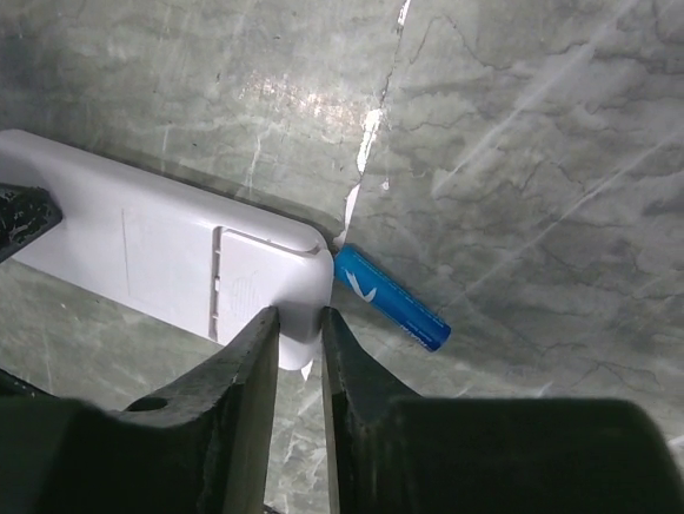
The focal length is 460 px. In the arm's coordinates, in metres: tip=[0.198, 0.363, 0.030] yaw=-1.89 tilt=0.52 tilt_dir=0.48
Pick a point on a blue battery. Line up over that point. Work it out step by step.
Blue battery: pixel (356, 272)
Spot straight below the gripper: (299, 316)
Gap right in the picture ≈ 0.015 m
Gap up in the picture ≈ 0.015 m
Picture right, in the arm's axes = (cos(yaw), sin(yaw)) = (cos(-1.89), sin(-1.89)) = (-0.314, -0.949)
Picture up, in the arm's axes = (-sin(yaw), cos(yaw)) = (0.949, -0.314)
Move = gap right · picture right + gap up · picture up = 0.015 · (-0.314, -0.949) + 0.015 · (0.949, -0.314) = (0.010, -0.019) m
Target = tip + move = (0.198, 0.363) + (0.010, -0.019) = (0.208, 0.344) m
Length of the move = √(0.010² + (-0.019)²) = 0.021 m
Lined up already (within 0.02 m)? 0.021 ≥ 0.02, so no
